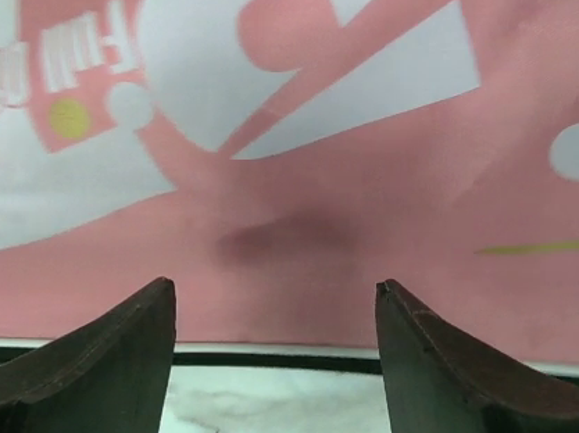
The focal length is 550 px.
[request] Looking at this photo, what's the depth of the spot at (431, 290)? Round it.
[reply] Around 0.17 m.
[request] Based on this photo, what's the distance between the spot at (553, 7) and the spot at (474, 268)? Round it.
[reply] Somewhere around 0.08 m.
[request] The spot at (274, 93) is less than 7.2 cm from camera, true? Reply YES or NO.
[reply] NO
